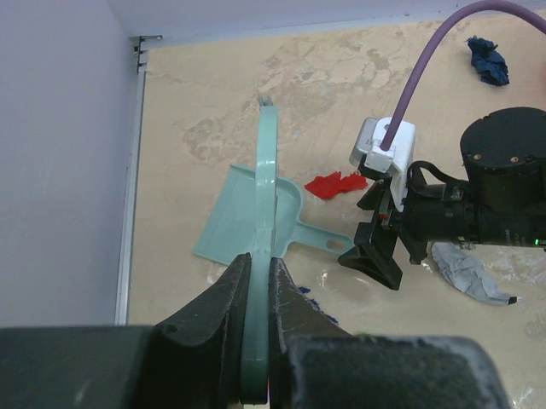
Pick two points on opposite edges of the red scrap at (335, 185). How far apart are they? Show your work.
Actual size ≈ 3.1 cm
Edges: (332, 173), (338, 193)
Apparent size = √((338 − 332)² + (193 − 173)²) = 21 px
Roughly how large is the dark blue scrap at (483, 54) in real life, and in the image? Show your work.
Actual size ≈ 8.9 cm
Edges: (474, 36), (500, 85)
Apparent size = √((500 − 474)² + (85 − 36)²) = 55 px
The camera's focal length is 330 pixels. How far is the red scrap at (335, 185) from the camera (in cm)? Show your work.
Depth = focal length × actual size ÷ apparent size = 330 × 3.1 ÷ 21 = 48.7 cm
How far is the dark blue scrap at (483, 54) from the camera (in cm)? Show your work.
Depth = focal length × actual size ÷ apparent size = 330 × 8.9 ÷ 55 = 53.4 cm
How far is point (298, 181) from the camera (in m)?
0.49
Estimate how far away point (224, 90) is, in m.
0.55
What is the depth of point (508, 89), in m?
0.53
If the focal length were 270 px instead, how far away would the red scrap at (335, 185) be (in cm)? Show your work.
Depth = focal length × actual size ÷ apparent size = 270 × 3.1 ÷ 21 = 39.9 cm
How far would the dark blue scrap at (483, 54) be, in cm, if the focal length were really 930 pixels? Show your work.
Depth = focal length × actual size ÷ apparent size = 930 × 8.9 ÷ 55 = 150.5 cm
